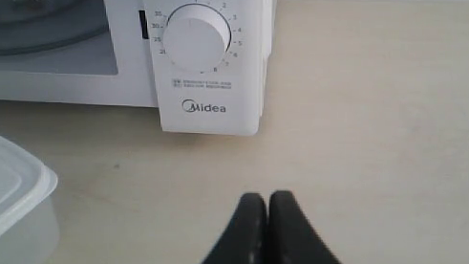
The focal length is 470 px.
- In the eye-in-hand camera, how far vertically is the container located at (11, 230) from the gripper's approach line, in millimeters?
- down by 96 mm
- Tell me the sideways distance I'd have to cover to line up with the container located at (11, 230). Give it in millimeters.
- left by 147 mm
- Say the depth of the container located at (11, 230). Give it in millimeters.
- roughly 277 mm
